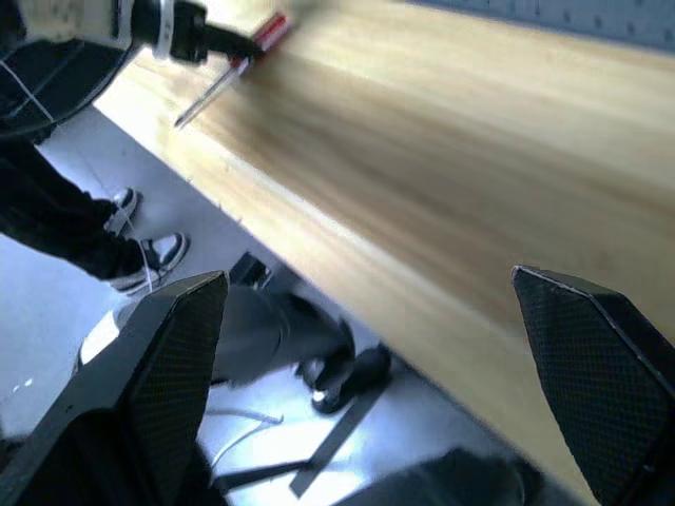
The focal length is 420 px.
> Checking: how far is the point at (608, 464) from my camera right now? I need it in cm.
6.9
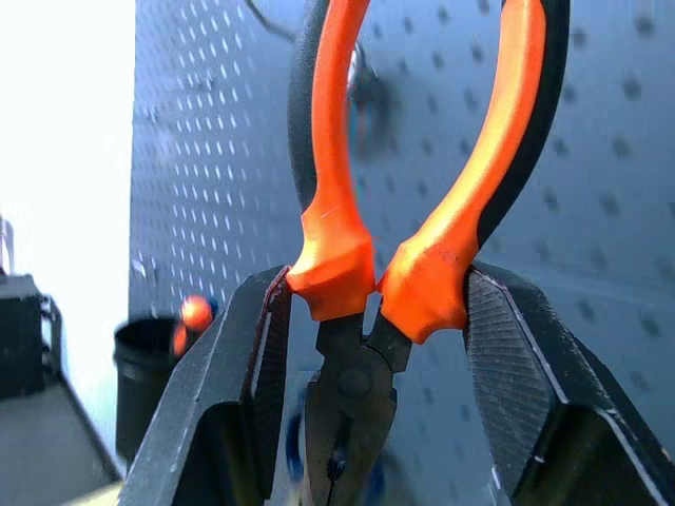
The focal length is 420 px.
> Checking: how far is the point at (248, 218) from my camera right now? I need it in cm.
38.3
